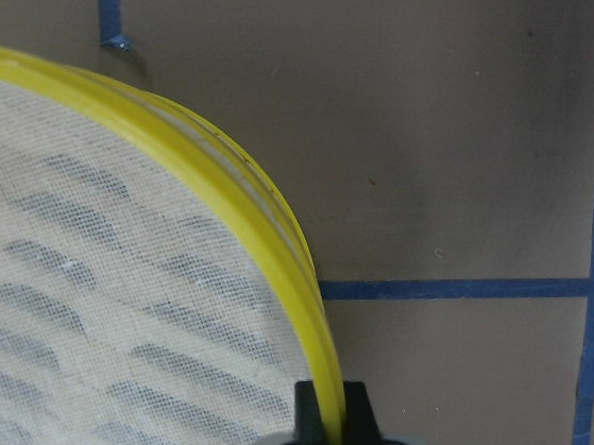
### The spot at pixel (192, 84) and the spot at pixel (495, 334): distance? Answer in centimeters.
20.0

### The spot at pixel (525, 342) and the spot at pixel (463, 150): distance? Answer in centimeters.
10.8

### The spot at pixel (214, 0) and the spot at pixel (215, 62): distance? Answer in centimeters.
2.8

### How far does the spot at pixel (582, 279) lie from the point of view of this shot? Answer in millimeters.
257

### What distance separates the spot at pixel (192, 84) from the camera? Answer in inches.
9.4

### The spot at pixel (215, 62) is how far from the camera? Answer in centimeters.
23.8

